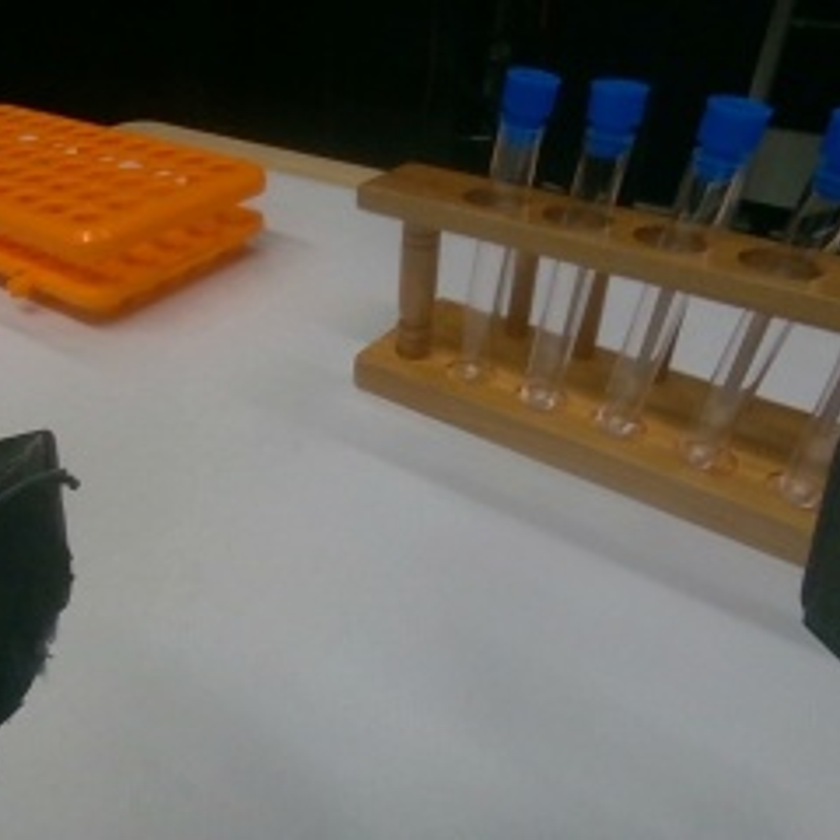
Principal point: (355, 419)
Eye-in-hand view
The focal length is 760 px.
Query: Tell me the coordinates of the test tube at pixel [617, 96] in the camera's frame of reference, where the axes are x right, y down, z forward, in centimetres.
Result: [7.5, -9.2, 21.7]
